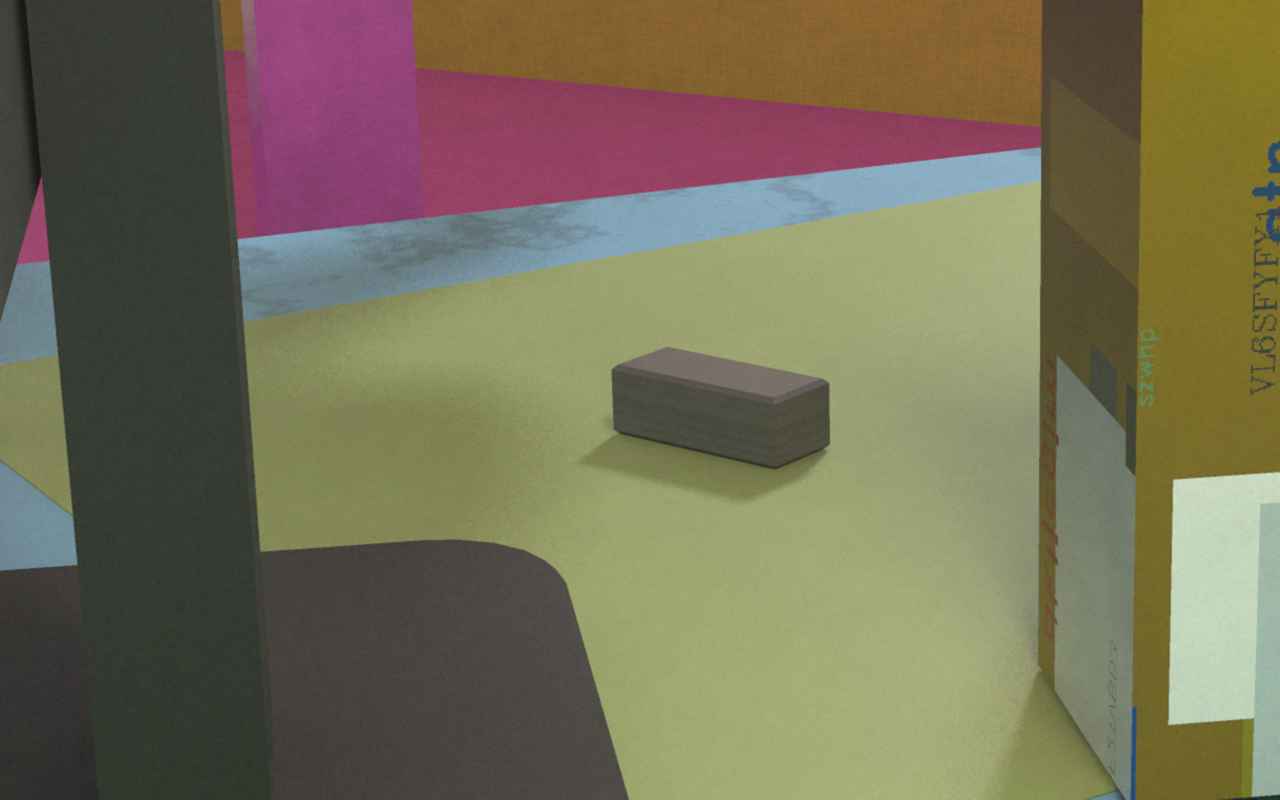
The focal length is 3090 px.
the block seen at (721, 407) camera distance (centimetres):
65.9
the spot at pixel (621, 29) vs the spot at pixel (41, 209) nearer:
spot at pixel (41, 209)
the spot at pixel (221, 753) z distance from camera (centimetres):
45.2
